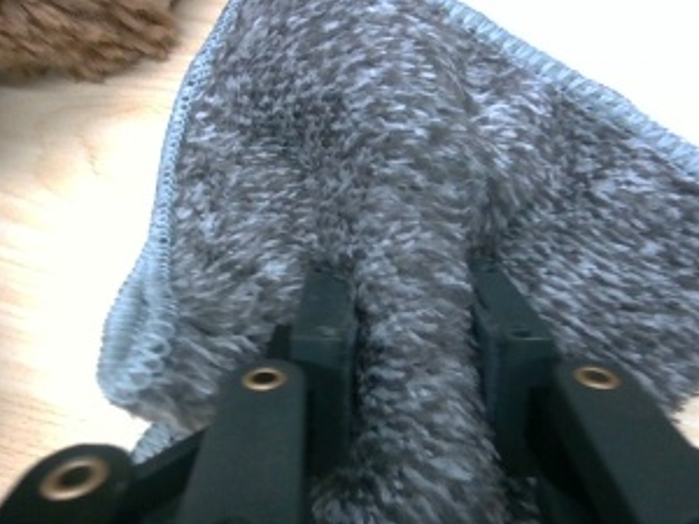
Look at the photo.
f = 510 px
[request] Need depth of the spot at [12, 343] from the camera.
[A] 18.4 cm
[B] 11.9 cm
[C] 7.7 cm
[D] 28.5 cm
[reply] [B]
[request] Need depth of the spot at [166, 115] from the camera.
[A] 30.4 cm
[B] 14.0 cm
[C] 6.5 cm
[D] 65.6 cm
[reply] [B]
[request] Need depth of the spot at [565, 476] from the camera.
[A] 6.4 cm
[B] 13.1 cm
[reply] [A]
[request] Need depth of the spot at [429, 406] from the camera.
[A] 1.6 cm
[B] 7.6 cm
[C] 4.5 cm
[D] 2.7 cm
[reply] [B]
